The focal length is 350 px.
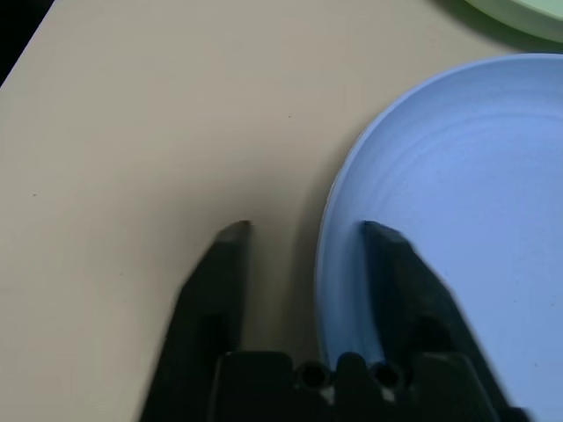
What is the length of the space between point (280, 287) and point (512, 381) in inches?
3.65

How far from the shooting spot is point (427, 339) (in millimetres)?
77

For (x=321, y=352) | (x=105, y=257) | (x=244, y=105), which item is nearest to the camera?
(x=321, y=352)

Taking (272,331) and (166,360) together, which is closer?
(166,360)

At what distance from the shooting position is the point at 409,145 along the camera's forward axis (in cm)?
13.2

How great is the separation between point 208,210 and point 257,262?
0.100ft

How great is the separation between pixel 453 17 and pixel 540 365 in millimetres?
169

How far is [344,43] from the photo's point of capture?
0.581ft

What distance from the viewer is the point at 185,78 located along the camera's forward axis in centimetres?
16.8

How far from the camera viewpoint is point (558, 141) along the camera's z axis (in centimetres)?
14.4

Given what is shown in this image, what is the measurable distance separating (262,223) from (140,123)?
75 mm

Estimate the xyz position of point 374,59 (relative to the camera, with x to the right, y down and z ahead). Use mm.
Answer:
(47, -76, 174)

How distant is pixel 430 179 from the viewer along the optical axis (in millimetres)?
133

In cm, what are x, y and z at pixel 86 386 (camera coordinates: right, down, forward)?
(-7.1, 6.4, 12.3)

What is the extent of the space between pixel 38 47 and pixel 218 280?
0.17m

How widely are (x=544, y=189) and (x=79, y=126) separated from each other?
20.9 centimetres

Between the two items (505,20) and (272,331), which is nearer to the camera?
(272,331)

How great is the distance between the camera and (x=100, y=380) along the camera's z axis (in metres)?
0.12

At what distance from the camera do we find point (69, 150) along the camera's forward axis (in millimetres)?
154

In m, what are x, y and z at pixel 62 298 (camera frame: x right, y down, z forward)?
(-0.086, 0.035, 0.133)

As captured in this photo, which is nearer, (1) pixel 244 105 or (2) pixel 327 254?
(2) pixel 327 254

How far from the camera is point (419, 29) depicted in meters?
0.18

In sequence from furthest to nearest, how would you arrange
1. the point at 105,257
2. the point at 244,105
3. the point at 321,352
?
the point at 244,105 > the point at 105,257 > the point at 321,352
